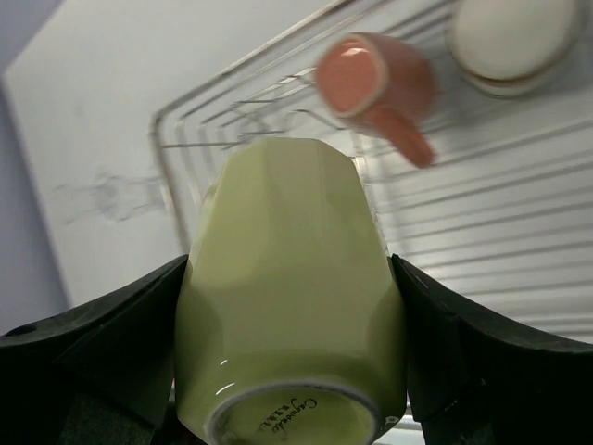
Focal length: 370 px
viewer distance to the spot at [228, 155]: 0.483 metres
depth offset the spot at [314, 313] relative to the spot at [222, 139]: -0.389 metres
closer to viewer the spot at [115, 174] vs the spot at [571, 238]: the spot at [571, 238]
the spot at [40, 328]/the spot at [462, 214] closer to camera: the spot at [40, 328]
